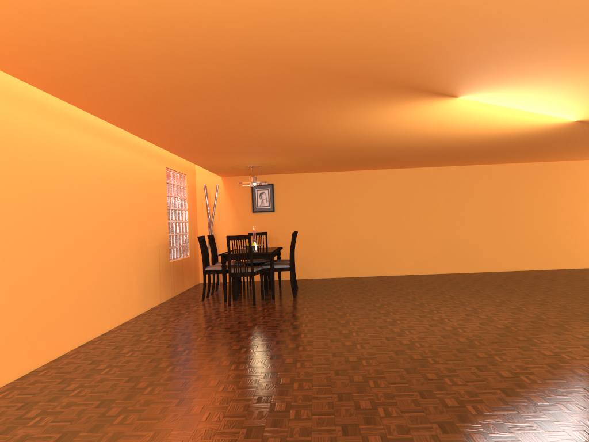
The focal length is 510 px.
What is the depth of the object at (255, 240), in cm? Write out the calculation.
Endpoints: (254, 225), (256, 251)
True size: about 32.1 cm
Apparent size = sqrt((256 - 254)^2 + (251 - 225)^2) = 26 px
Distance = focal length * true size / apparent size = 510 * 32.1 / 26 = 629.7 cm
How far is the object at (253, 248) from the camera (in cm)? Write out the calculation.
Endpoints: (239, 247), (267, 249)
True size: about 36.3 cm
Apparent size = sqrt((267 - 239)^2 + (249 - 247)^2) = 28 px
Distance = focal length * true size / apparent size = 510 * 36.3 / 28 = 661.2 cm
